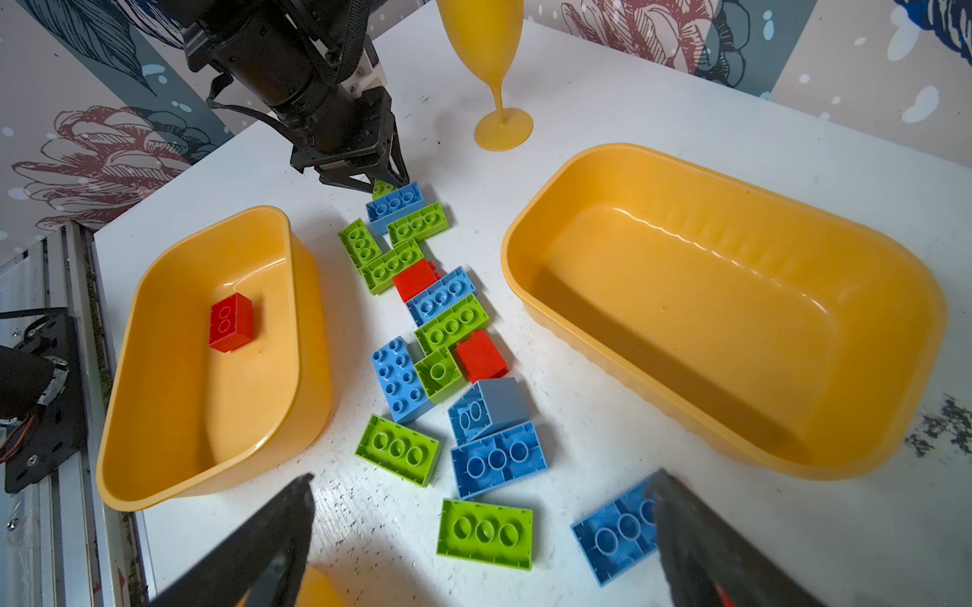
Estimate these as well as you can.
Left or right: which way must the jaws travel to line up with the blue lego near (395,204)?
left
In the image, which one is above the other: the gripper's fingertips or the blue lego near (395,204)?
the blue lego near (395,204)
